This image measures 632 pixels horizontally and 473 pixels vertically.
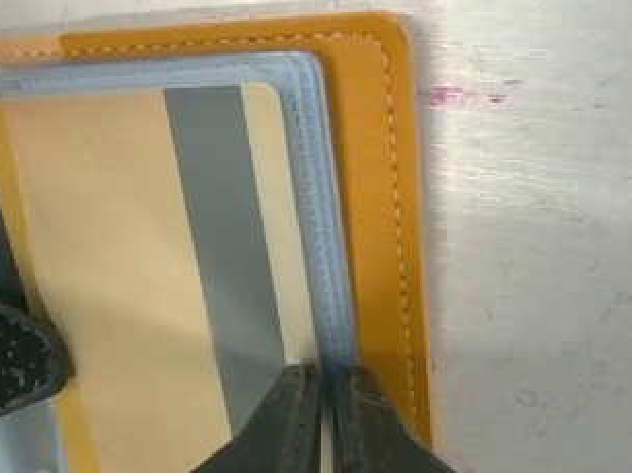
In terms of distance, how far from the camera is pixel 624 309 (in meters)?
0.14

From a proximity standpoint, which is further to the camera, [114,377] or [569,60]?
[114,377]

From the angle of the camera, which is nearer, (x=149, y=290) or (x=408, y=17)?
(x=408, y=17)

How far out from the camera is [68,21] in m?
0.15

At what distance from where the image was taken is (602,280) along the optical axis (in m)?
0.14

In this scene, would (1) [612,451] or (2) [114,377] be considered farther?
(2) [114,377]

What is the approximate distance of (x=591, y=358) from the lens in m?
0.14

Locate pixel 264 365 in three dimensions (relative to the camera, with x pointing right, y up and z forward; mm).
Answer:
(-9, -23, 157)

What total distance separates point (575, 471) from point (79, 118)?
10.2 centimetres

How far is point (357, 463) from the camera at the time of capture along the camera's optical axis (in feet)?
0.33

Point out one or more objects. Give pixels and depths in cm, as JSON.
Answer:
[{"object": "tan card", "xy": [136, 256], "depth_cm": 15.7}, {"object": "open holder", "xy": [383, 194], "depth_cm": 14.3}]

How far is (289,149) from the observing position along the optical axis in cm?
14.3

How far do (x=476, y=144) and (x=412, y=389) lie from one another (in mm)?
43

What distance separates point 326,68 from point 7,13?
0.06 m

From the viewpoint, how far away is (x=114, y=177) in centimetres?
15.3

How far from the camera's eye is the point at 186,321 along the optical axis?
0.16 meters

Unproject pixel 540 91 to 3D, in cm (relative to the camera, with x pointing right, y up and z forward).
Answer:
(3.3, 2.1, 13.3)

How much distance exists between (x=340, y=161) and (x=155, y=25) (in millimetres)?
38
